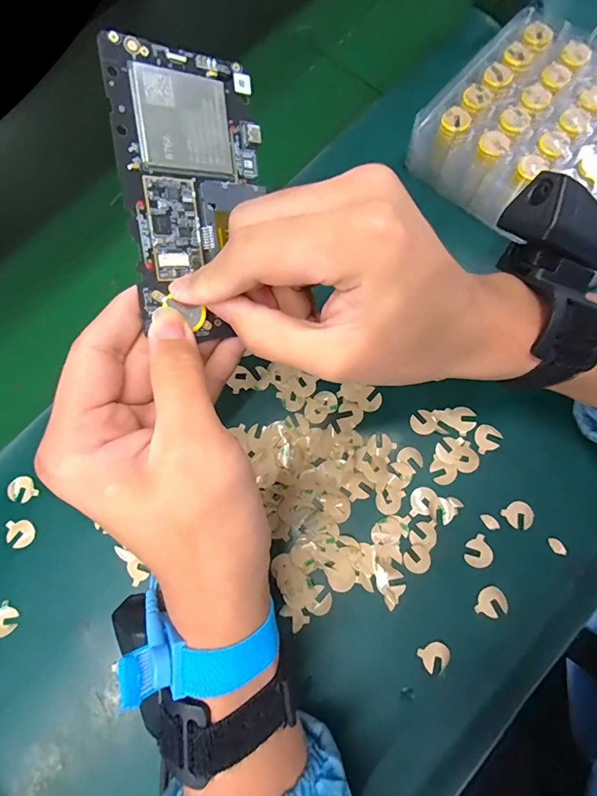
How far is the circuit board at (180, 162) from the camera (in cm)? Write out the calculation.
Edge pixels: (100, 31), (148, 326)
Physical size ≈ 13.7 cm
Size in pixels = √((148 - 100)² + (326 - 31)²) = 299 px
Focal length ≈ 410 px
Distance from the camera = focal length · physical size / size in pixels = 410 · 13.7 / 299 = 18.8 cm
